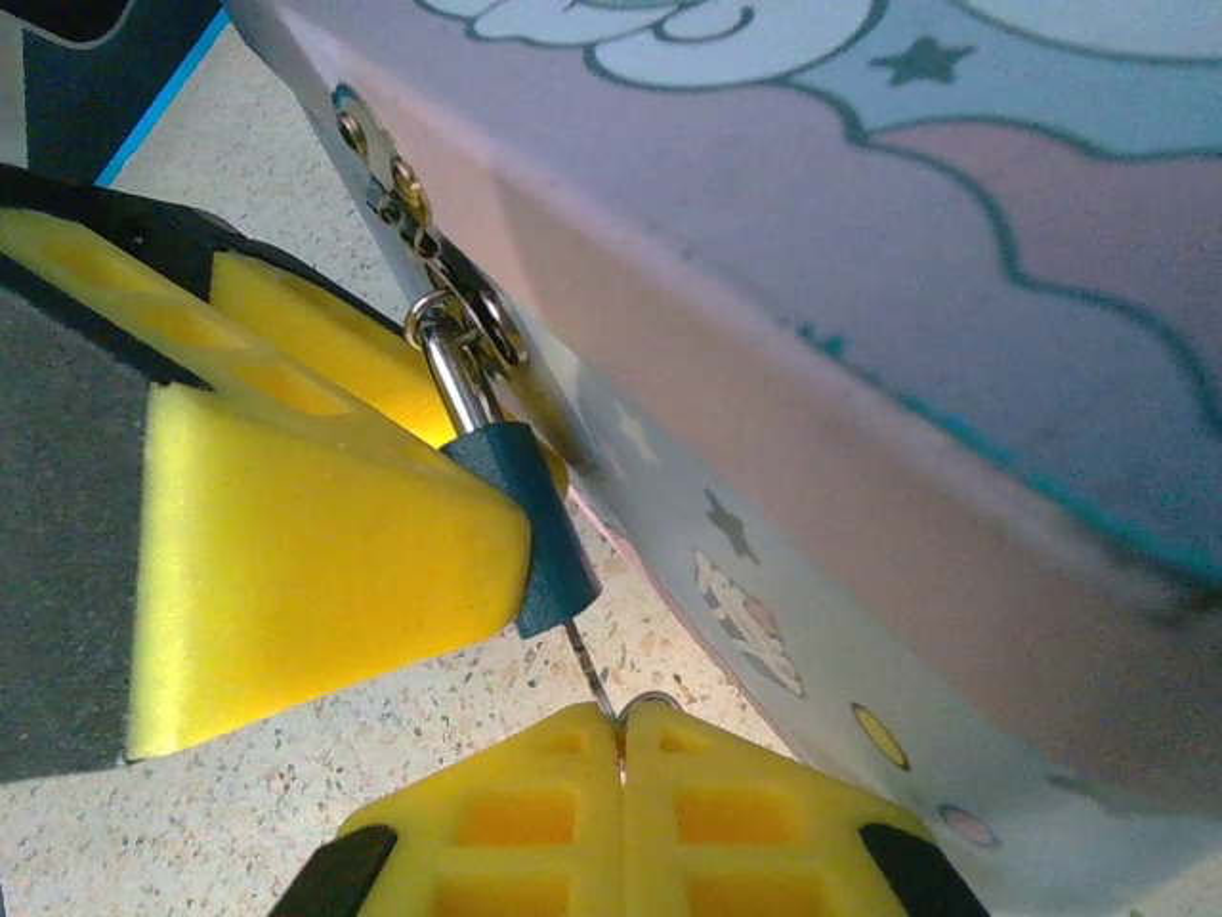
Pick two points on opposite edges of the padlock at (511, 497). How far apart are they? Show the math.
True span ≈ 4.4 cm
Edges: (425, 297), (565, 622)
Span in pixels = √((565 - 425)² + (622 - 297)²) = 354 px
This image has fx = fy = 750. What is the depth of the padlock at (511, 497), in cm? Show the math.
Depth = focal length · true span / span in pixels = 750 · 4.4 / 354 = 9.3 cm
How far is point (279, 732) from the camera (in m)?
0.21
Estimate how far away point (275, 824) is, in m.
0.19
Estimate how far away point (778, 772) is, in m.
0.07
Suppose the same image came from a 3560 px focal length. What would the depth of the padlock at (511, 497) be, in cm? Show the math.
Depth = focal length · true span / span in pixels = 3560 · 4.4 / 354 = 44.2 cm
